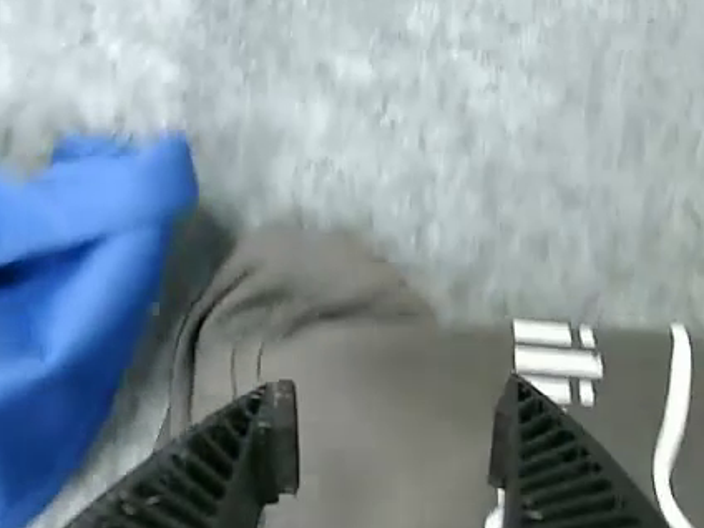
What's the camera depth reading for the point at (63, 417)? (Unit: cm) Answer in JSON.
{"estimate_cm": 14.1}
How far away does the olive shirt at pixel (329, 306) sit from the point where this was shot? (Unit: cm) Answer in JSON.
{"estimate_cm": 17.1}
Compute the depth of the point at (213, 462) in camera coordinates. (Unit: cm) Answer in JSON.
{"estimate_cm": 10.9}
